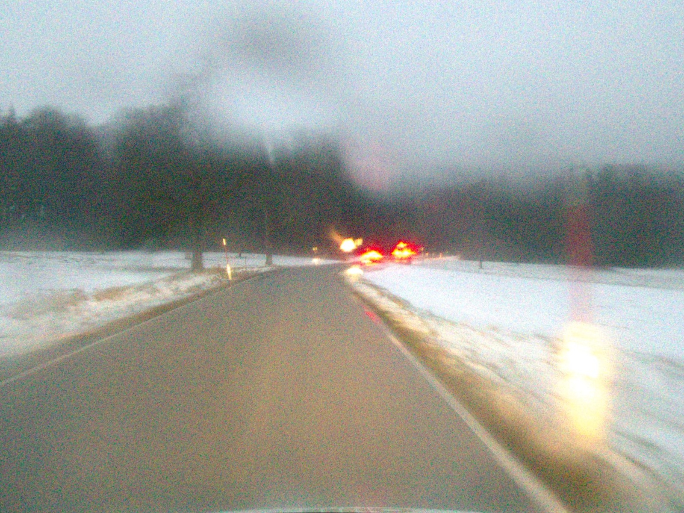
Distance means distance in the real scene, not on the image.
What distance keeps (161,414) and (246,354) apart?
3609mm

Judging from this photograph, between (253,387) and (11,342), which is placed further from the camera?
(11,342)

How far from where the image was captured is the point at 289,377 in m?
8.46

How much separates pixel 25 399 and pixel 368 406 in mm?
3570

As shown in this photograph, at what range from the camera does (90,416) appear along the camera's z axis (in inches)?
255

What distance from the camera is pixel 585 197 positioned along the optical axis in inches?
245

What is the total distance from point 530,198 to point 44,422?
15.8 feet

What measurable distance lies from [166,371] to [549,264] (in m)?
4.97

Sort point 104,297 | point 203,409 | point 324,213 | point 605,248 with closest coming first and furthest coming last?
point 605,248
point 203,409
point 104,297
point 324,213

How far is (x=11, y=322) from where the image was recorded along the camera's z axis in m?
14.5

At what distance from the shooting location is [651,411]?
28.1 feet

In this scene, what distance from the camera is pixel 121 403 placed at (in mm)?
6851

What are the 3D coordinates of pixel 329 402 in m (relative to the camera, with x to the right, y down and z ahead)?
(-0.13, 1.45, 7.21)

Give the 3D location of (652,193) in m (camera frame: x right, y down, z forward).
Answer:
(2.71, -0.52, 6.12)

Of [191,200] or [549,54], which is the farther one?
[191,200]

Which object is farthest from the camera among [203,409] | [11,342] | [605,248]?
[11,342]

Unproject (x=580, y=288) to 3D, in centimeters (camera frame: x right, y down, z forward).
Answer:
(208, 26, 610)

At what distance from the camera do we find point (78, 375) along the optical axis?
27.6 ft

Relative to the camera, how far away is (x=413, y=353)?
35.3ft

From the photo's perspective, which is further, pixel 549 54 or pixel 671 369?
pixel 671 369

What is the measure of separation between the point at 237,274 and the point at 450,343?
2612 centimetres

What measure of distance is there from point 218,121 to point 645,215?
4010cm

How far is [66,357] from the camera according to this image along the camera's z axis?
10.1 m
